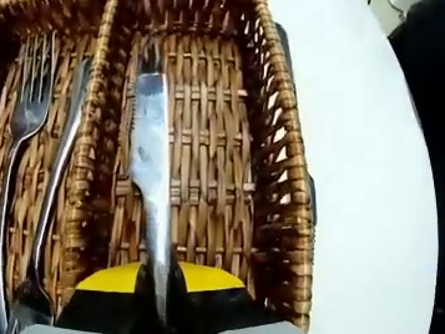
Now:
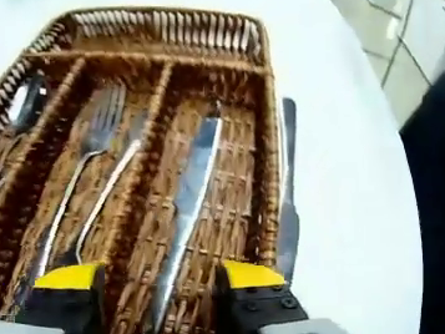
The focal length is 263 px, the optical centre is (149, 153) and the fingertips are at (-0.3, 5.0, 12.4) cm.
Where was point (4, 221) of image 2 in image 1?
out of view
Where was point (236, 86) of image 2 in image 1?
[210, 12]
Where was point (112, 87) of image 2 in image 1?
[41, 38]
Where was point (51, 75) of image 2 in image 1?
out of view
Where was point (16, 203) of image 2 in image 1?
out of view
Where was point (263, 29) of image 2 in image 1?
out of view
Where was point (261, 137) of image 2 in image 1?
[253, 77]
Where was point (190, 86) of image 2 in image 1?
[146, 18]
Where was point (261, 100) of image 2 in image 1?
[245, 27]
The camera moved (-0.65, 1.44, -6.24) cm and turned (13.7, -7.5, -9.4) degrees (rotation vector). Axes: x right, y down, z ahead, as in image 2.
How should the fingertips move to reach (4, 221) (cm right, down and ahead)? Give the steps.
Same point in image 1: out of view, so can't triangulate
Depth ≈ 16.0 cm
Right of the camera ≈ -10.2 cm
Down from the camera ≈ 4.8 cm
From the fingertips = (right, down, depth) − fingertips = (-10.2, 4.8, 16.0) − (-0.3, 5.0, 12.4) = (-9.9, -0.2, 3.6) cm
Would closing now pinch that exact spot? no
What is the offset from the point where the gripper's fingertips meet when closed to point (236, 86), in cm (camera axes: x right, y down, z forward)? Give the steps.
Same point in image 1: (210, 12)
Lens distortion: too large to triangulate
Depth ≈ 21.7 cm
Right of the camera ≈ 7.6 cm
Down from the camera ≈ -5.9 cm
From the fingertips = (right, down, depth) − fingertips = (7.6, -5.9, 21.7) − (-0.3, 5.0, 12.4) = (7.9, -10.9, 9.3) cm
Would closing now pinch that exact spot? no
